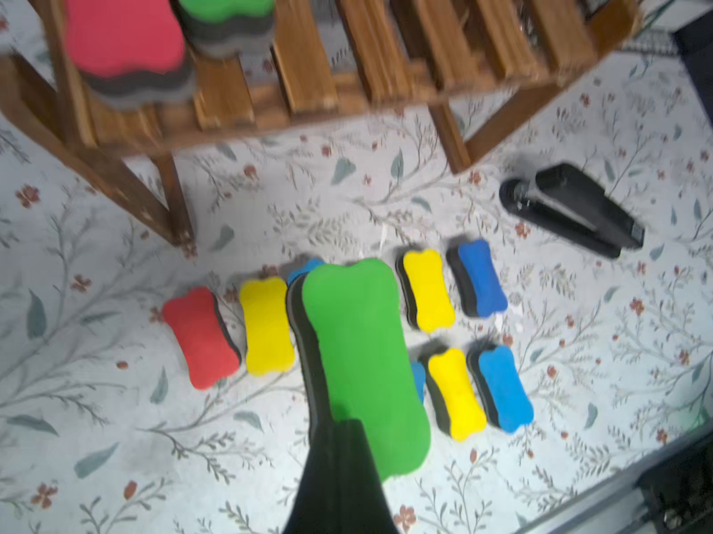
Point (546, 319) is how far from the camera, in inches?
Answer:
13.2
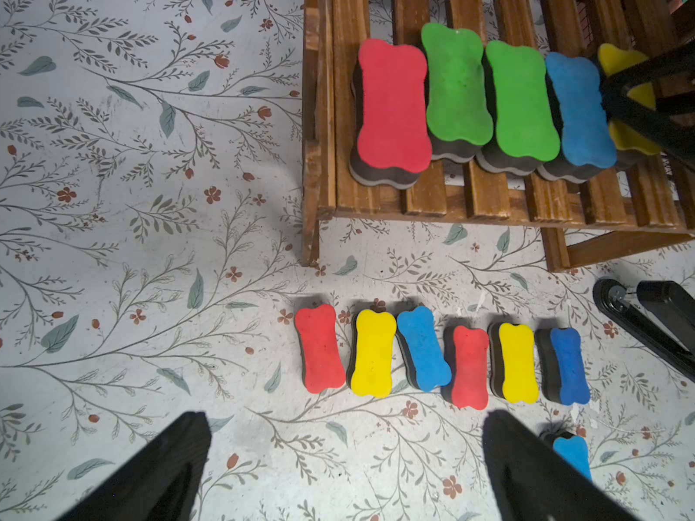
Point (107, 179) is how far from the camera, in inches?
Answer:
10.8
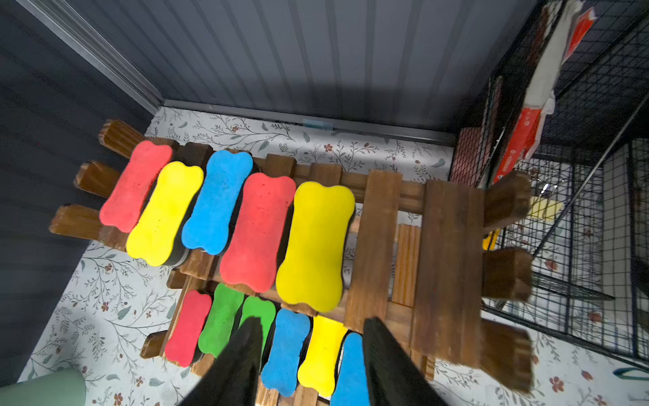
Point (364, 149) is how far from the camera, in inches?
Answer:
18.6
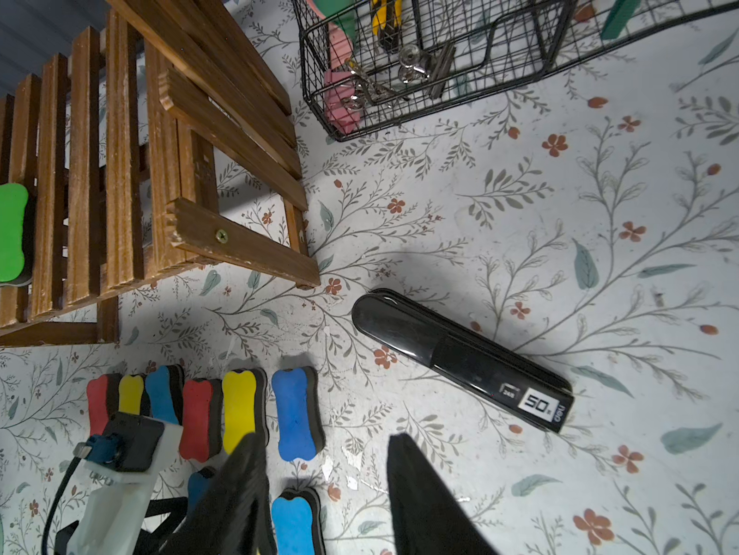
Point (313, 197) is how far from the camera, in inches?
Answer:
12.4
